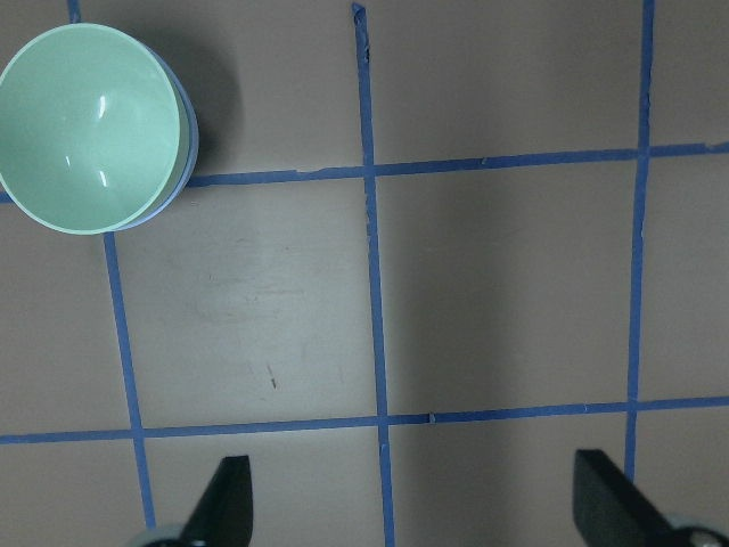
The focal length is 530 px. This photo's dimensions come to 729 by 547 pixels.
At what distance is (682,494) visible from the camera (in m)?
0.522

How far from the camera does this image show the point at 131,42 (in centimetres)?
37.4

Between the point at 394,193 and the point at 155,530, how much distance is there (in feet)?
1.355

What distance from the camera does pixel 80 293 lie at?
485mm

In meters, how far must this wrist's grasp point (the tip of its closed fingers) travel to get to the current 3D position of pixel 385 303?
0.328

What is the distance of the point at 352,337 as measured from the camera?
1.618ft

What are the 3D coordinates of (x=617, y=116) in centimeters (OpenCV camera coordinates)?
(21.5, -13.7, 45.4)

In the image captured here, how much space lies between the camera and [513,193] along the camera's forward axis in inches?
18.38

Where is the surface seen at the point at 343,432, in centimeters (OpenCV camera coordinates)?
(-2.3, 15.2, 51.2)

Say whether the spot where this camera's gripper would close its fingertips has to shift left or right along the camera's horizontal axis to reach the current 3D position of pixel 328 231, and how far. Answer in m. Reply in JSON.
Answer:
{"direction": "left", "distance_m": 0.047}

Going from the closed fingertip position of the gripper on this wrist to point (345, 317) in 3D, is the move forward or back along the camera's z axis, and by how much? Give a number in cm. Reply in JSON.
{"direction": "forward", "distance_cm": 32.9}

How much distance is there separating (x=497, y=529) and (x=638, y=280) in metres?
0.281

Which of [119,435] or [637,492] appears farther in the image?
[119,435]

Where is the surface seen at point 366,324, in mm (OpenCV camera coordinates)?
(-1, 45, 490)

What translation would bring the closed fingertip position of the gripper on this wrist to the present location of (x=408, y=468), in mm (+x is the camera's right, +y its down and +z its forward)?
(28, 132, 359)

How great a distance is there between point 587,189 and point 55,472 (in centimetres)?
57.3

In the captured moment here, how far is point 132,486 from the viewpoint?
523 millimetres

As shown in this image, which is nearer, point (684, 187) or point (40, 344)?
point (684, 187)

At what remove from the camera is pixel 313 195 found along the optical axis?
46.7cm

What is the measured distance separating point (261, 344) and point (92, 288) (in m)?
0.162

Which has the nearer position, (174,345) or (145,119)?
(145,119)

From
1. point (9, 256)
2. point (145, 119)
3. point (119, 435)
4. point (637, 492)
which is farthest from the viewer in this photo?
point (119, 435)

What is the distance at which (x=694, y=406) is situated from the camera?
0.503 m

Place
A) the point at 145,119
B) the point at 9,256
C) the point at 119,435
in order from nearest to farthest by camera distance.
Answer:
the point at 145,119
the point at 9,256
the point at 119,435

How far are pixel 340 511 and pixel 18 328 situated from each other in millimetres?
353

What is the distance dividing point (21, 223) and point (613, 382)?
56.4 centimetres

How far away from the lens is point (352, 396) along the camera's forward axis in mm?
504
